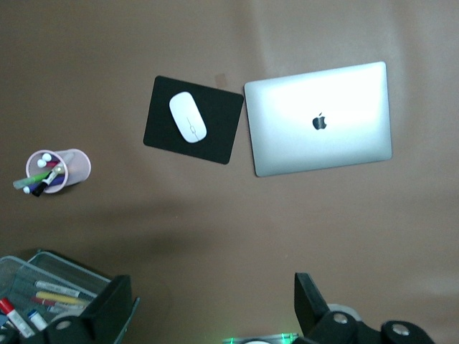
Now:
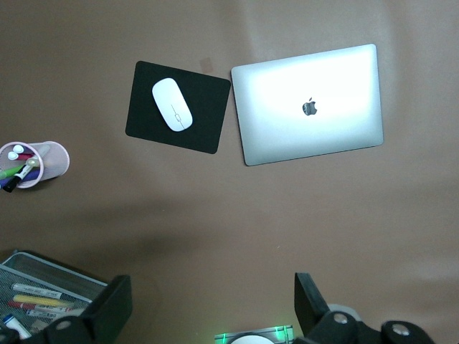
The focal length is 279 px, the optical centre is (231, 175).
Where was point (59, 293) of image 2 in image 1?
[77, 291]
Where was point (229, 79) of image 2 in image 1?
[242, 93]
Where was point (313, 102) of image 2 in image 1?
[323, 117]
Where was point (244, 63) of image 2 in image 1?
[257, 79]
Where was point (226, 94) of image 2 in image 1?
[239, 108]
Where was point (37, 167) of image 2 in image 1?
[62, 173]
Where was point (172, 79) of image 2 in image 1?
[188, 93]
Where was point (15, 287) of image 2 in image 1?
[38, 284]
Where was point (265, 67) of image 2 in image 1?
[277, 82]
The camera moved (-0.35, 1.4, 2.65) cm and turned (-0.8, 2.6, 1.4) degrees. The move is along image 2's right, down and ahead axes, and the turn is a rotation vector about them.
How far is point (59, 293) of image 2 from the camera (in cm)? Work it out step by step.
Match in image 1: (77, 291)
Lens distortion: small
With the camera's turn undone = (77, 291) rotated by (0.8, -2.6, -1.4) degrees = (64, 293)
Disparity in x = 64 − 59 = 5 px, too small to triangulate
Depth by eye ≈ 62.0 cm
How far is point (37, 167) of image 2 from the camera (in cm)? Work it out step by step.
Match in image 1: (62, 173)
Lens distortion: small
With the camera's turn undone = (62, 173) rotated by (0.8, -2.6, -1.4) degrees = (44, 173)
Disparity in x = 44 − 37 = 7 px, too small to triangulate
Depth by eye ≈ 55.0 cm
